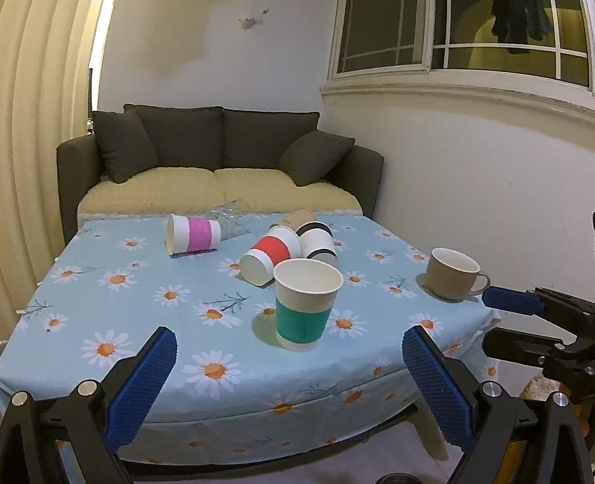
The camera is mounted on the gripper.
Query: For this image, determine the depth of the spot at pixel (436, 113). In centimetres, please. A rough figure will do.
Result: 87 cm.
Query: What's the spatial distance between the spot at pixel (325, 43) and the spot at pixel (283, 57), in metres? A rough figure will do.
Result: 0.30 m.
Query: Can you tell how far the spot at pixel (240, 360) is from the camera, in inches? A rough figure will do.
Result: 11 in.
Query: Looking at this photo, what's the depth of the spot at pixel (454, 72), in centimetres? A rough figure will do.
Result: 75 cm.
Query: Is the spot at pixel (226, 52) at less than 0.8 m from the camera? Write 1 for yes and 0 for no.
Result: 0
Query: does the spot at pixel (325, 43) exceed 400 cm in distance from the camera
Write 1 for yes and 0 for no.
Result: 0
